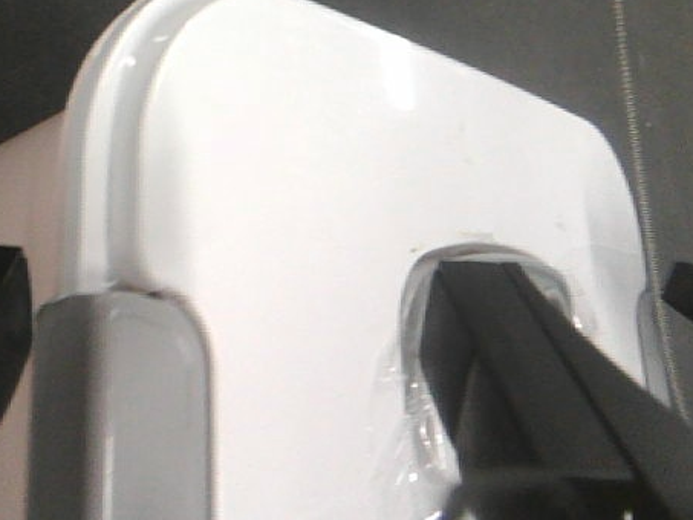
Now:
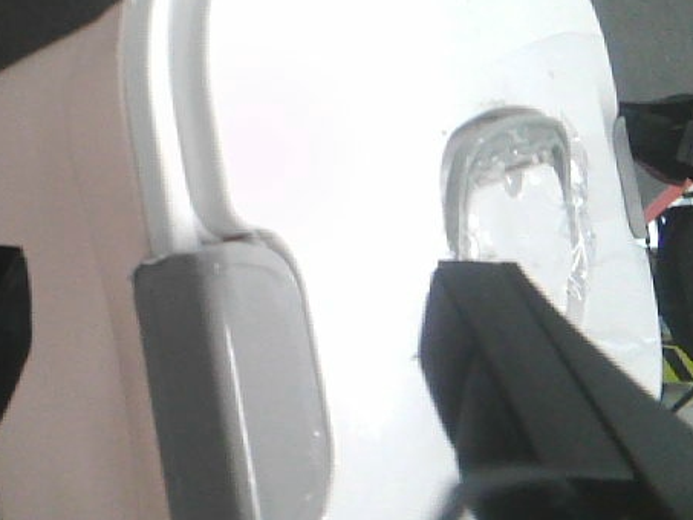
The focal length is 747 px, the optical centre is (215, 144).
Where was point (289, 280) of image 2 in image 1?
[195, 348]
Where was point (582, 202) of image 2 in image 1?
hidden
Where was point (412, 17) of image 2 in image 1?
[390, 132]
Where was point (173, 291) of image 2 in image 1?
[67, 331]
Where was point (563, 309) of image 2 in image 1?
hidden
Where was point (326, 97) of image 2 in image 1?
[275, 182]
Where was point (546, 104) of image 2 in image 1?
[549, 254]
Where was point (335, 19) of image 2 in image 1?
[299, 113]
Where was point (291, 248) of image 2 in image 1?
[205, 317]
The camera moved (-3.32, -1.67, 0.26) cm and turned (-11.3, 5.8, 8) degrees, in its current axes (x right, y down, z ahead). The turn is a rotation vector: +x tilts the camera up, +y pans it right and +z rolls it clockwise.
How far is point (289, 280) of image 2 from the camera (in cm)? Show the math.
Match in image 1: (195, 348)
Lens distortion: small
Corrected for the turn = (195, 348) rotated by (11.3, -5.8, -8) degrees = (139, 203)
Disparity in x = 139 − 289 = -150 px
Pixels from centre = 139 − 215 = -76 px
Depth = (focal length × move right − pixels from centre × move ahead) ÷ disparity = (747 × (-3.32) − (-76) × 0.26) ÷ (-150) = (-2480.04 − (-19.76)) ÷ (-150) = -2460.28 ÷ (-150) = 16.4 cm
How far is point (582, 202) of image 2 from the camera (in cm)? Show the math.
Match in image 1: hidden, so can't triangulate
Estimated depth ≈ 31.6 cm
